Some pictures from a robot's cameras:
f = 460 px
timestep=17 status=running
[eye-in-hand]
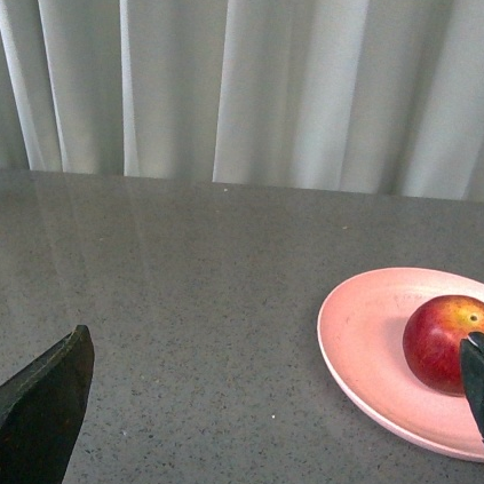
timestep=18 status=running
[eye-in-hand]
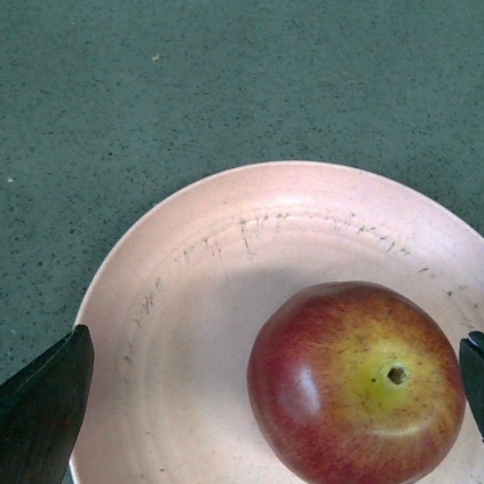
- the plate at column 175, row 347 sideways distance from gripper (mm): left: 35
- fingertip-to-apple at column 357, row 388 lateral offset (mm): right: 32
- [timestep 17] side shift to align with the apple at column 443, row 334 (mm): right: 160
